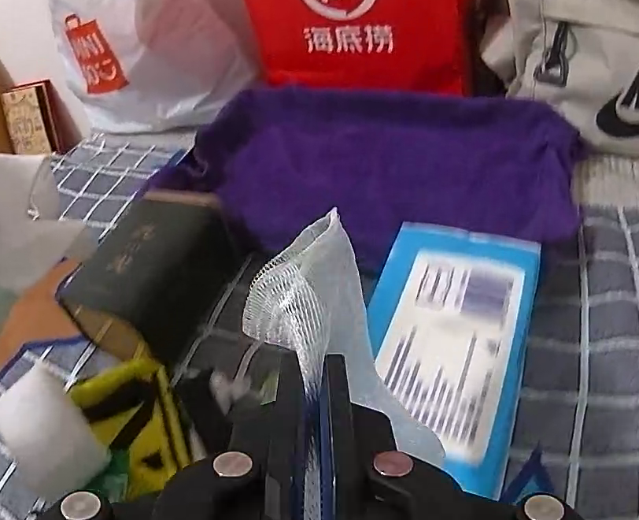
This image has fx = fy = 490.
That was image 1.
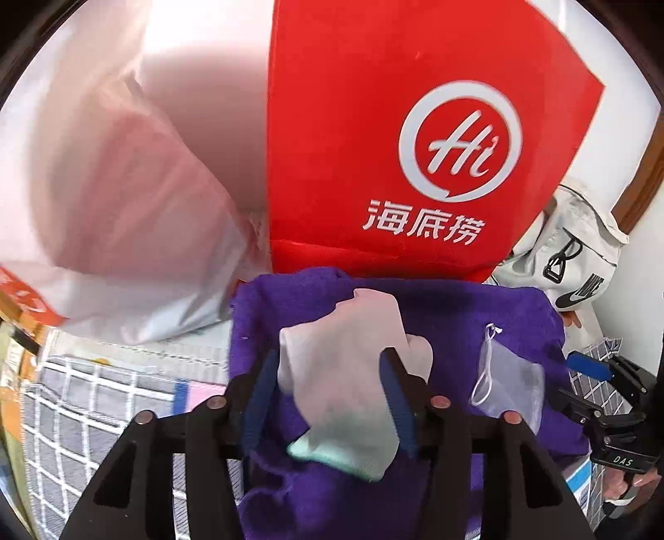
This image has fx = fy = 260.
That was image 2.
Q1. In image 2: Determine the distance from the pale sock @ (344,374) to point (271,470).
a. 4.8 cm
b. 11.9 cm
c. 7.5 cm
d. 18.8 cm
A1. c.

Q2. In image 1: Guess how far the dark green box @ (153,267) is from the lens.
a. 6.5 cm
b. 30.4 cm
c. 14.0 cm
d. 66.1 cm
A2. b.

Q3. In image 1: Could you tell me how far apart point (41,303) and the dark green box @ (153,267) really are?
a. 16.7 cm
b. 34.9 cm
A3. a.

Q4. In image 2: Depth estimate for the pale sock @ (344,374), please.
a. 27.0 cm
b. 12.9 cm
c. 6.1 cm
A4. b.

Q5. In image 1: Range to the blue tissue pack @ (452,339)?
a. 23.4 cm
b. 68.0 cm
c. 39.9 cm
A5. a.

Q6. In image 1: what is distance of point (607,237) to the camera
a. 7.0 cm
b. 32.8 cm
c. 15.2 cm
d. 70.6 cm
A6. b.

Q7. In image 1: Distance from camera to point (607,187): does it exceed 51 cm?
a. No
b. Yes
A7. a.

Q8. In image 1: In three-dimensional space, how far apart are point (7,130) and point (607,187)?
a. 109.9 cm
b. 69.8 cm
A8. a.

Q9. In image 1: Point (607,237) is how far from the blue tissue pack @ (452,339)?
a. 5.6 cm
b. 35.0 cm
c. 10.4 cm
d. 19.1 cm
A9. d.

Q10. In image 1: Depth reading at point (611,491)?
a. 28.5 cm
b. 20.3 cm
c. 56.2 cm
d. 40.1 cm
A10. b.

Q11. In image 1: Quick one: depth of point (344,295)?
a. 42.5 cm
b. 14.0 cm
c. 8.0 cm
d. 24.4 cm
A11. b.

